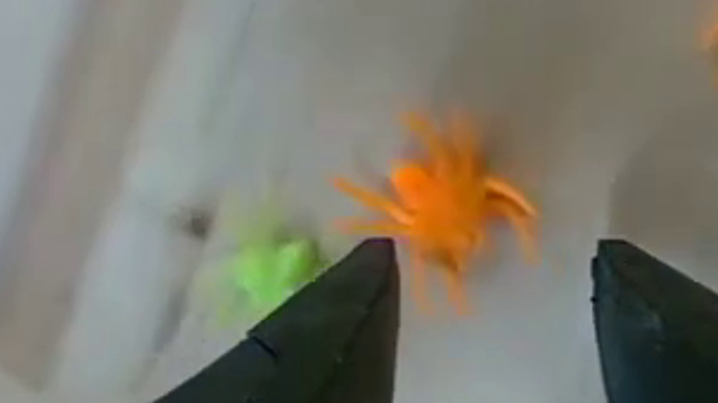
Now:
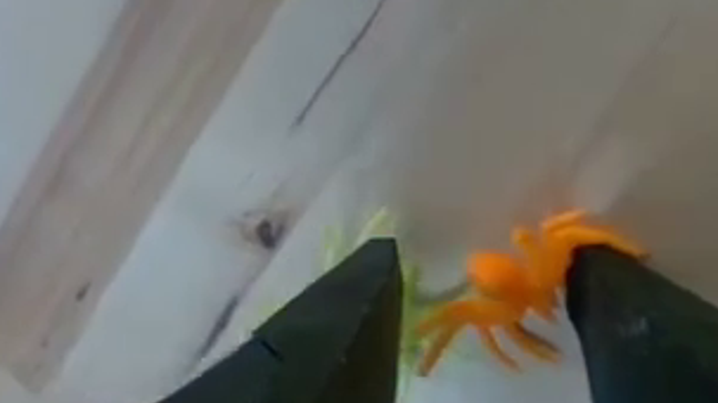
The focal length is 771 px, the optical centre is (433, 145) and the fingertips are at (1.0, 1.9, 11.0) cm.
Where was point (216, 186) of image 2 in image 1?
[156, 191]
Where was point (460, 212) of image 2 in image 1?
[344, 180]
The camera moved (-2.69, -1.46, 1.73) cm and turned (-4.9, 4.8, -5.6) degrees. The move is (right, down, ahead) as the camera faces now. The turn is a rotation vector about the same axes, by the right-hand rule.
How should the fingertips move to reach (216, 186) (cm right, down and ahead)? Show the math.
Match in image 1: (156, 191)
Lens distortion: small
With the camera's turn undone = (156, 191) rotated by (4.9, -4.8, 5.6) degrees = (81, 94)
Shift in x = 81 - 216 = -135 px
Pixels from centre = 81 - 433 = -352 px
Depth = (focal length * move right - pixels from centre * move ahead) / shift = (771 * (-2.69) - (-352) * 1.73) / (-135) = (-2073.99 - (-608.96)) / (-135) = -1465.03 / (-135) = 10.9 cm
Right of the camera = (x - centre x) * depth / focal length = (216 - 433) * 10.9 / 771 = -3.1 cm
Down from the camera = (y - centre y) * depth / focal length = (186 - 145) * 10.9 / 771 = 0.6 cm
From the fingertips = (right, down, depth) - fingertips = (-3.1, 0.6, 10.9) - (1.0, 1.9, 11.0) = (-4.1, -1.3, -0.1) cm
If I closed now, would that point be between the fingertips? maybe
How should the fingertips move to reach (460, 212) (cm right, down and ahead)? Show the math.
Match in image 1: (344, 180)
Lens distortion: small
With the camera's turn undone = (344, 180) rotated by (4.9, -4.8, 5.6) degrees = (278, 102)
Shift in x = 278 - 460 = -182 px
Pixels from centre = 278 - 433 = -155 px
Depth = (focal length * move right - pixels from centre * move ahead) / shift = (771 * (-2.69) - (-155) * 1.73) / (-182) = (-2073.99 - (-268.15)) / (-182) = -1805.84 / (-182) = 9.9 cm
Right of the camera = (x - centre x) * depth / focal length = (460 - 433) * 9.9 / 771 = 0.3 cm
Down from the camera = (y - centre y) * depth / focal length = (212 - 145) * 9.9 / 771 = 0.9 cm
From the fingertips = (right, down, depth) - fingertips = (0.3, 0.9, 9.9) - (1.0, 1.9, 11.0) = (-0.7, -1.0, -1.1) cm
If I closed now, would that point be between the fingertips? maybe
